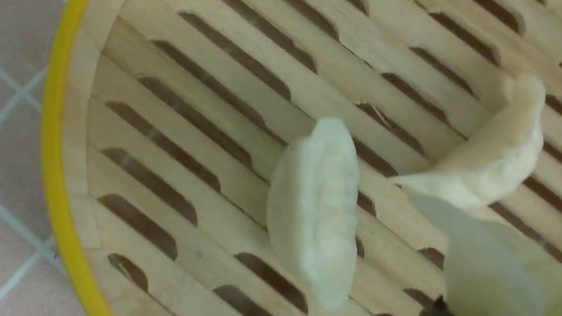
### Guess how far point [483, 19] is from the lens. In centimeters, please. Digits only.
23.6

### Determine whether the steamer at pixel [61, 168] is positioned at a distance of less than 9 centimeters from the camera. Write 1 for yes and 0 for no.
0

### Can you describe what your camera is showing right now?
Pale, dumpling-like pieces are on or above a round, slatted wooden steamer tray, with a tiled surface visible at the left.

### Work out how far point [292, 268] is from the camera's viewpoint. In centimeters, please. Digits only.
21.0

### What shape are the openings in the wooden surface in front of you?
Long, narrow slots

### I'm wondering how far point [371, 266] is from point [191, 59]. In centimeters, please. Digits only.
9.9

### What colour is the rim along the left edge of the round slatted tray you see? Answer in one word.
Yellow

